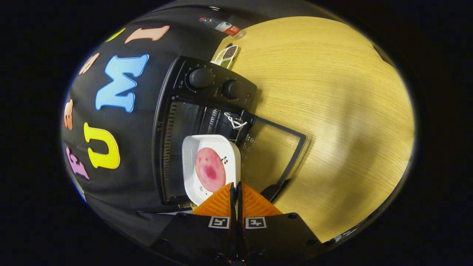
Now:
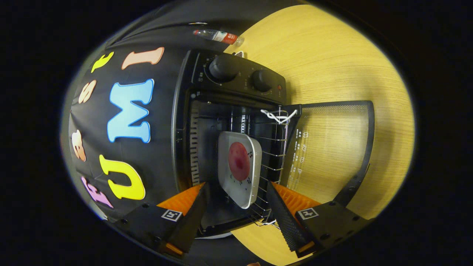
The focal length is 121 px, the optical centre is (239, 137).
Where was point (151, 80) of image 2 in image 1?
[147, 55]
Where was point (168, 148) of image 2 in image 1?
[147, 120]
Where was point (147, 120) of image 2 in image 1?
[134, 91]
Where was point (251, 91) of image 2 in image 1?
[219, 98]
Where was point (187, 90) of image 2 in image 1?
[169, 93]
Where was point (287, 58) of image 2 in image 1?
[270, 68]
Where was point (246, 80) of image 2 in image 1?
[217, 89]
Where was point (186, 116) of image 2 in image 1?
[165, 113]
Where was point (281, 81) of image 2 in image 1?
[252, 89]
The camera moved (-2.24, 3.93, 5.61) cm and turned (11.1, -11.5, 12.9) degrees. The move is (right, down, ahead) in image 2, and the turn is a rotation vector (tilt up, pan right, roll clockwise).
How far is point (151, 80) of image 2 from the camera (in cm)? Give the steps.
Match in image 1: (147, 55)
Lens distortion: too large to triangulate
Depth by eye ≈ 45.2 cm
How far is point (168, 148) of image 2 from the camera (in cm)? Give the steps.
Match in image 1: (147, 120)
Lens distortion: too large to triangulate
Depth by eye ≈ 52.5 cm
